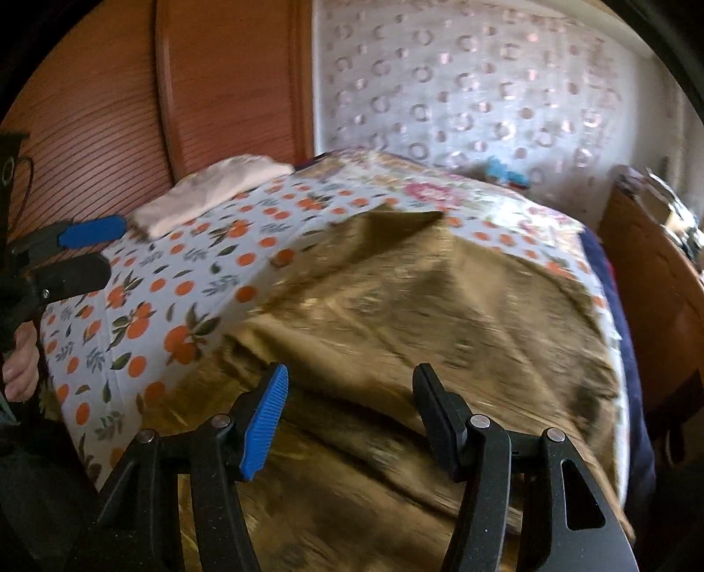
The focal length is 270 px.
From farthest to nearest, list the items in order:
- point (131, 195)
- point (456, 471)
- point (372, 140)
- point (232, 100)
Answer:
point (372, 140), point (232, 100), point (131, 195), point (456, 471)

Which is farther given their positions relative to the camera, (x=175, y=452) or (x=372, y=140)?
(x=372, y=140)

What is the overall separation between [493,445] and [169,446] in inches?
3.83

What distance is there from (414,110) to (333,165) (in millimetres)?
913

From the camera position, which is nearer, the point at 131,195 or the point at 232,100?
the point at 131,195

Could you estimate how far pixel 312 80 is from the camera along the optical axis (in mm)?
1571

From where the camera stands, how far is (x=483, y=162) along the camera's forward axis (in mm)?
1578

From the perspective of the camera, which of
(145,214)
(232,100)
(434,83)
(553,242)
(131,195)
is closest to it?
(145,214)

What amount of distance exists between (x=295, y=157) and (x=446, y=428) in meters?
1.393

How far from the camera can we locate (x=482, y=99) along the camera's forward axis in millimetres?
1275

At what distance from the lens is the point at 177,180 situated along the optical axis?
2.307 feet

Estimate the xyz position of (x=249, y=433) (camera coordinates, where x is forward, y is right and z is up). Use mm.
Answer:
(71, -30, -39)

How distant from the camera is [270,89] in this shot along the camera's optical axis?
0.865m

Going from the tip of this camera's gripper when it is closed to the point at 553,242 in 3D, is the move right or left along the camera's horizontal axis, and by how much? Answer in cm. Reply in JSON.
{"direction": "right", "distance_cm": 83.7}

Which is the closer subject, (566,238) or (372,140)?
(566,238)

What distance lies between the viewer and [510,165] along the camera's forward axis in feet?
4.895

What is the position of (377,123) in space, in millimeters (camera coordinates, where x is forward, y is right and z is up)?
(1721, 213, 1326)

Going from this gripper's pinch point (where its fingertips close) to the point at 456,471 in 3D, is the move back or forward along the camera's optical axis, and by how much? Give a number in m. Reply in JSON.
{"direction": "back", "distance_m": 0.067}

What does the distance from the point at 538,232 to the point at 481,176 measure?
0.956m

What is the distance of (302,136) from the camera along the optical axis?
117.6 cm

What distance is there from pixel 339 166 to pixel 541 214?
1.013 metres

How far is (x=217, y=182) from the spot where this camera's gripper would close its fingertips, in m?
0.439

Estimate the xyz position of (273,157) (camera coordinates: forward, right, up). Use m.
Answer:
(1.081, -0.339, 0.652)

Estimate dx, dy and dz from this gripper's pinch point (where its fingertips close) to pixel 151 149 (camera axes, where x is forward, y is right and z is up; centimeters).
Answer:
(44.8, -60.2, 50.2)

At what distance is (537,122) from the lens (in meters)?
1.181

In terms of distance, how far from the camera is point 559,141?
1.172 meters

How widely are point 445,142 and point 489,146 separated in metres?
0.320
